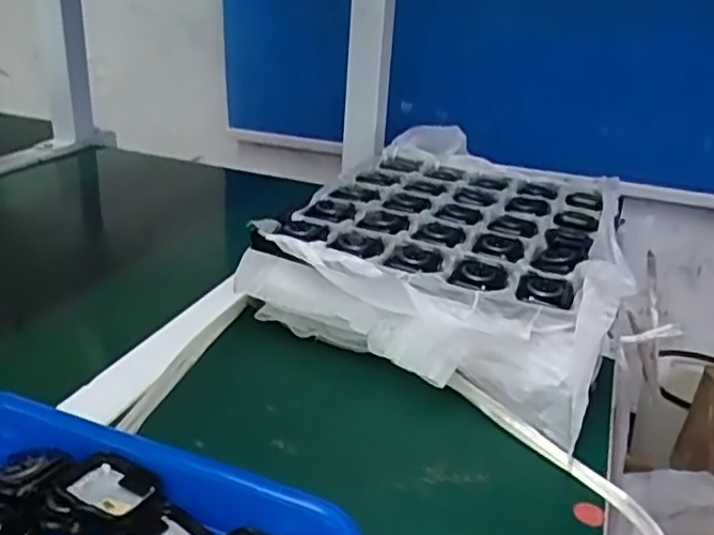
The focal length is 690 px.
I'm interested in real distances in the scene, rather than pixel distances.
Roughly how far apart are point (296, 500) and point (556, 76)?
67.8 cm

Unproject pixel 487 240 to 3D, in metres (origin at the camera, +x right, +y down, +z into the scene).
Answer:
(0.102, -0.021, 0.537)

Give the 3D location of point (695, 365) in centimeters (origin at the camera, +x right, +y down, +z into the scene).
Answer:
(56.0, 16.2, 114.2)

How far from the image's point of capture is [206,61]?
1.543m

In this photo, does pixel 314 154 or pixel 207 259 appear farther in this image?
pixel 314 154

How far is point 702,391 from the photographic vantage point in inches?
35.62

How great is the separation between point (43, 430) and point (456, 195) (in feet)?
1.284

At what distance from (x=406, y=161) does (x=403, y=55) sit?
1.511ft

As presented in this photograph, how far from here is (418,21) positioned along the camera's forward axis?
39.65 inches

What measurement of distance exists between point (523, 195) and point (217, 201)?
1.407 feet

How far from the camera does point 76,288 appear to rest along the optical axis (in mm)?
943

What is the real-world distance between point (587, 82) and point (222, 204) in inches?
18.64

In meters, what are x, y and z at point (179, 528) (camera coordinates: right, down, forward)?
(-0.085, 0.124, 0.330)

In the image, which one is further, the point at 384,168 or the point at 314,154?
the point at 314,154

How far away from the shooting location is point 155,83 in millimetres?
1676

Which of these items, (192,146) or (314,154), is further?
(192,146)

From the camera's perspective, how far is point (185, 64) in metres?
1.598

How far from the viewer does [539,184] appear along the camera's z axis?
2.104ft

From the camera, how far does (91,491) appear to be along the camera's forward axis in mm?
337

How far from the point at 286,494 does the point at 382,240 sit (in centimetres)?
24.9

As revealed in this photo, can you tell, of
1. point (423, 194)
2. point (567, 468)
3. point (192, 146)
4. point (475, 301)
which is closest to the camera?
point (567, 468)

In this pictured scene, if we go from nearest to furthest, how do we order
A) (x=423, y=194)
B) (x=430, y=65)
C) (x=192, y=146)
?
(x=423, y=194) < (x=430, y=65) < (x=192, y=146)

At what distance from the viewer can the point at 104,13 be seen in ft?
5.723
